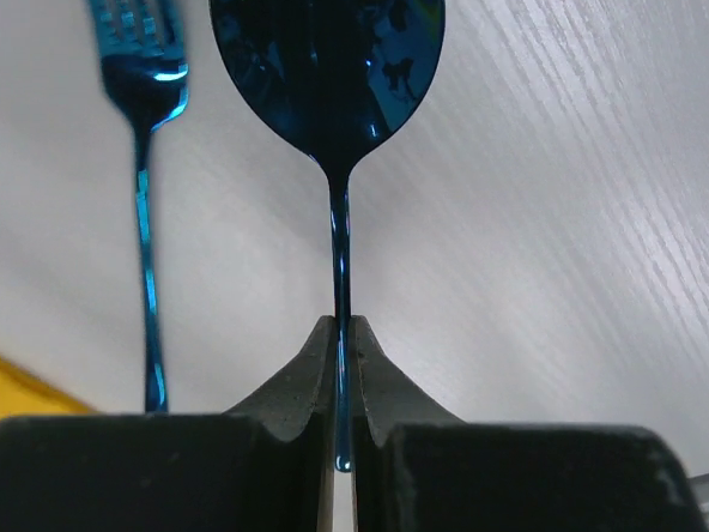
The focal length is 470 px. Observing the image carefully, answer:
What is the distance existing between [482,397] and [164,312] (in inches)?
5.71

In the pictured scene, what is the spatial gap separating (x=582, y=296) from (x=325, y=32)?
137 mm

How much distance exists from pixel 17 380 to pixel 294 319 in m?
0.140

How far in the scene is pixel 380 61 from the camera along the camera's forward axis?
0.340 ft

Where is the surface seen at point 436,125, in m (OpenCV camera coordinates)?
(0.025, -0.043, 0.141)

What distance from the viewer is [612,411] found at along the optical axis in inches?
8.70

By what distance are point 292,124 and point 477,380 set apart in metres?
0.148

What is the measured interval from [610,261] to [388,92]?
0.112 meters

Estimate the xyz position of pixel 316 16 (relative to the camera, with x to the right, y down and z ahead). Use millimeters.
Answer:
(-8, -54, 100)

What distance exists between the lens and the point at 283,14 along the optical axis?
100 millimetres

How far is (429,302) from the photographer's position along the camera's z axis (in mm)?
183

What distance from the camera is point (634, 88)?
133 millimetres

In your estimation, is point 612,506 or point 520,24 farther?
point 520,24

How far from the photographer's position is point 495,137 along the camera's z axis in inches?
5.62

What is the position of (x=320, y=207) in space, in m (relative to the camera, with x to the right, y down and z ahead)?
(-0.012, -0.020, 0.160)

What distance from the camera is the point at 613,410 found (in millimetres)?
220

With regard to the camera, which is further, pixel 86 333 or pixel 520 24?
pixel 86 333

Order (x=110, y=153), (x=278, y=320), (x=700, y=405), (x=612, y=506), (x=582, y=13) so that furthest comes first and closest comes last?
(x=700, y=405) > (x=278, y=320) > (x=110, y=153) > (x=582, y=13) > (x=612, y=506)

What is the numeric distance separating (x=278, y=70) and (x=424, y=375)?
5.82 inches

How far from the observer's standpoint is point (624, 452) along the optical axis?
0.108ft

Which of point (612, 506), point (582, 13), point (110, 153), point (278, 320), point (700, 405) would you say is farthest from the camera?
point (700, 405)

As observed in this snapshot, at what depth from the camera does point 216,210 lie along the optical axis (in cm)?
16.1

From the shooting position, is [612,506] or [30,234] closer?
[612,506]
